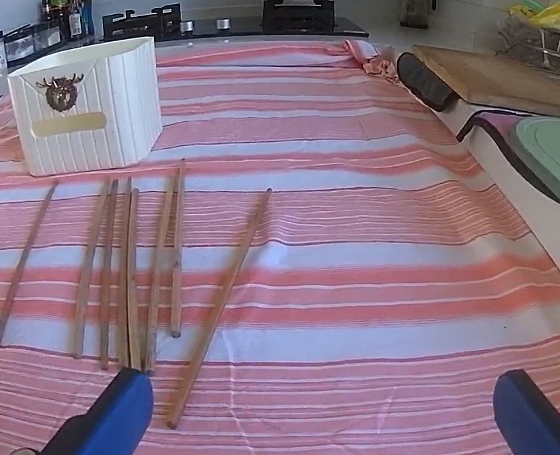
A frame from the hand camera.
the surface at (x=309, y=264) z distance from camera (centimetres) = 28.7
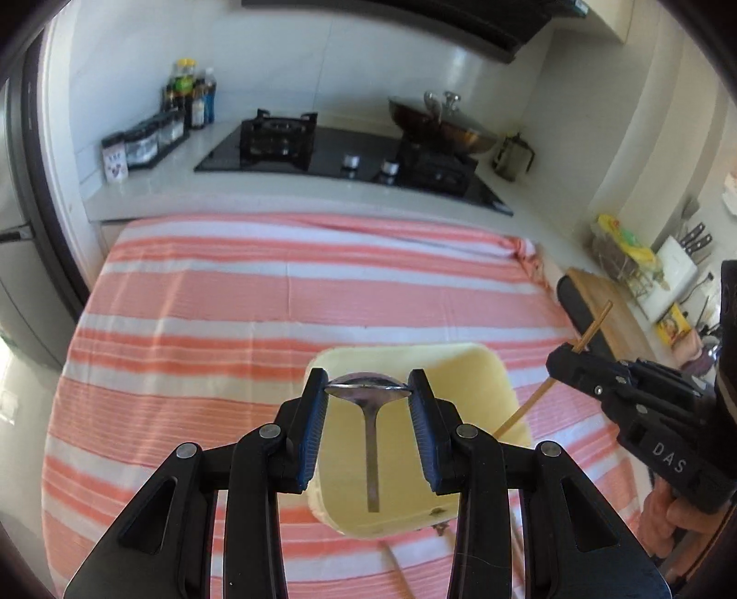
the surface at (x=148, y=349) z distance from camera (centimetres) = 26.6
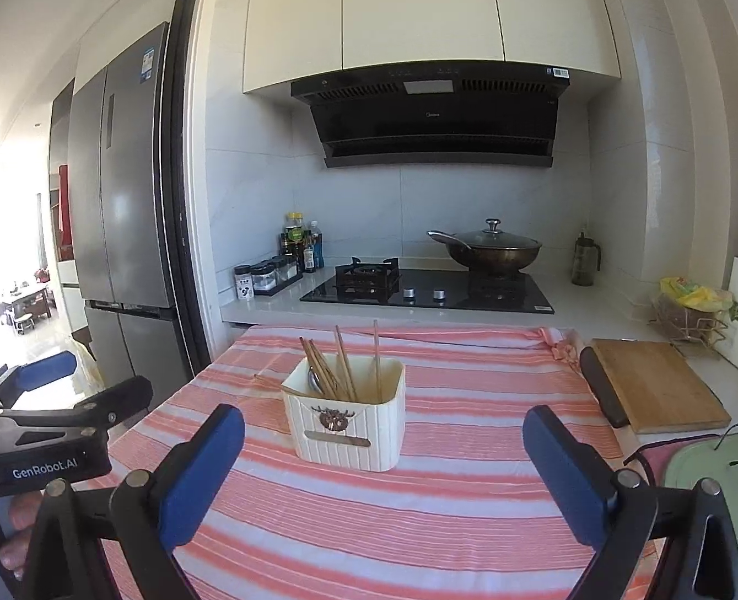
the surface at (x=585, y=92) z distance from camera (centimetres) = 85.6
